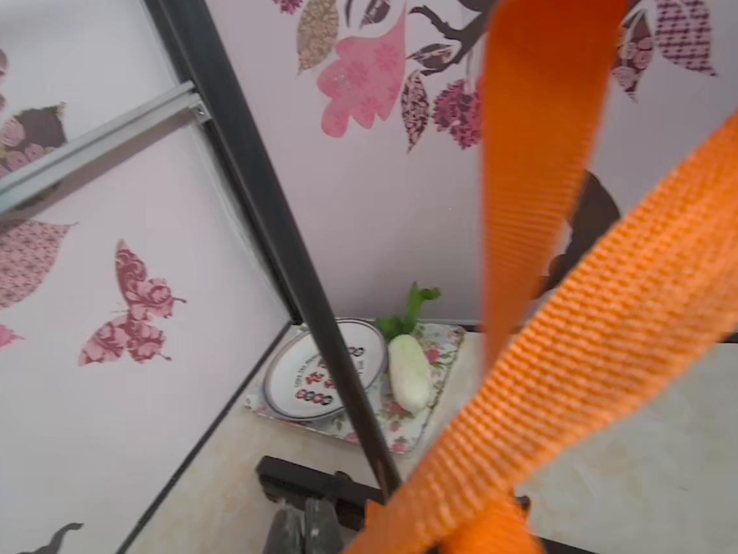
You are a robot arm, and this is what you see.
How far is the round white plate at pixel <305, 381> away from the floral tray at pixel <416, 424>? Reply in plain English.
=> It comes to 19.2 centimetres.
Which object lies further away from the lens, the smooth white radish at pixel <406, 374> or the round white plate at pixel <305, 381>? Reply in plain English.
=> The round white plate, I'd say.
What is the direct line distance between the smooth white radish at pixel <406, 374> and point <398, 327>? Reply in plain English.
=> 12.7 centimetres
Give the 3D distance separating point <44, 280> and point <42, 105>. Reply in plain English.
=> Somewhere around 20.8 centimetres.
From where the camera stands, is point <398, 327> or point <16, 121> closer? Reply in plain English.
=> point <16, 121>
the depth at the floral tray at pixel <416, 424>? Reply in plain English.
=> Approximately 54.9 centimetres.
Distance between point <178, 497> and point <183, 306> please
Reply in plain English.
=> About 27.5 centimetres, straight-line.
